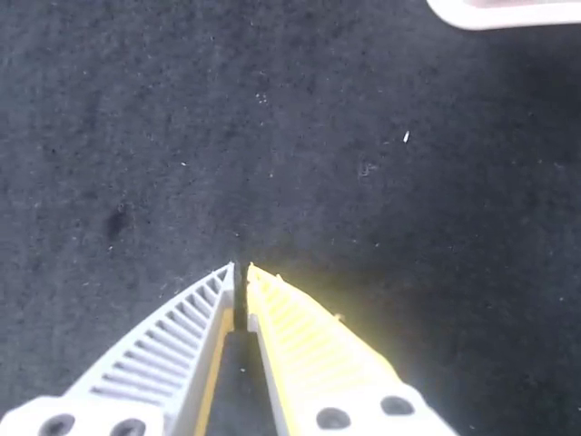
Seen from the camera, pixel x=559, y=141 lies at a depth of 5.5 inches.
From where the picture was taken, pixel x=393, y=413 is about 3.0 inches away.
In this image, the depth of pixel x=159, y=22 is roughly 5.7 inches.
The camera sees pixel x=329, y=132 at a depth of 5.5 inches.
Pixel x=566, y=415 has a depth from the camera of 5.2 inches.
